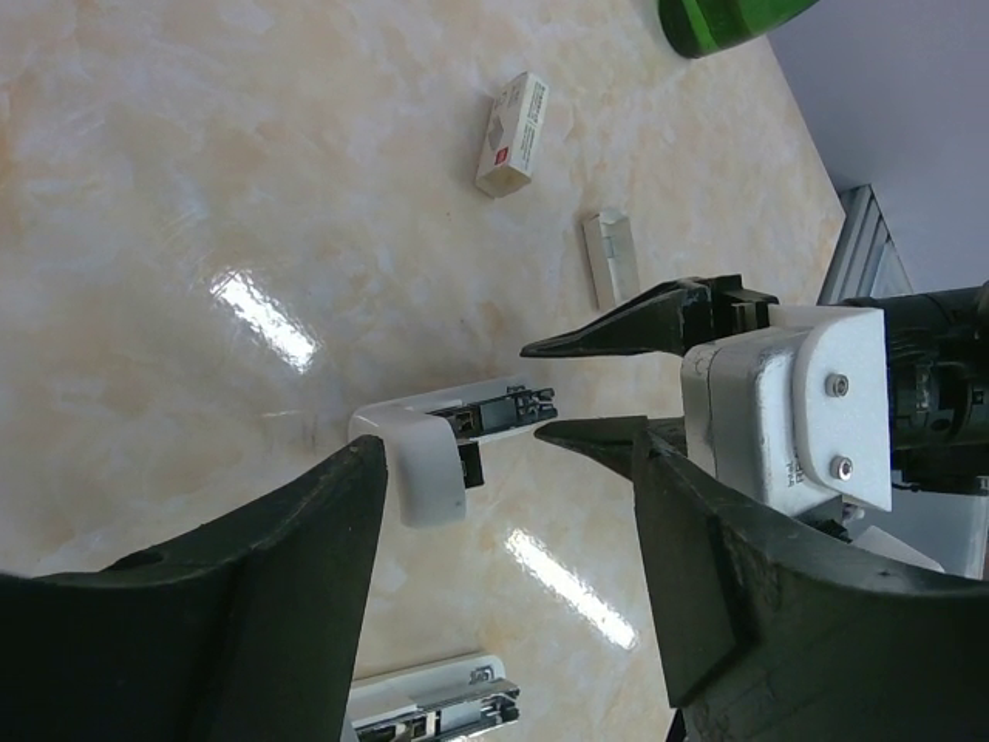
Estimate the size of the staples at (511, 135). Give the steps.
Real size ≈ 6.1 cm
Edge pixels: (498, 196), (526, 73)
Size in the image = √((526 − 498)² + (196 − 73)²) = 126 px
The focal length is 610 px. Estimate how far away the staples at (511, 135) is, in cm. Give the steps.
Distance = focal length × real size ÷ size in the image = 610 × 6.1 ÷ 126 = 29.5 cm
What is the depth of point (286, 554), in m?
0.09
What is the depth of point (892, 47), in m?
0.56
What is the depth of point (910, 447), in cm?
21.4
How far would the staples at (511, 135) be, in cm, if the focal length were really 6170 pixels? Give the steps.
Distance = focal length × real size ÷ size in the image = 6170 × 6.1 ÷ 126 = 298.7 cm
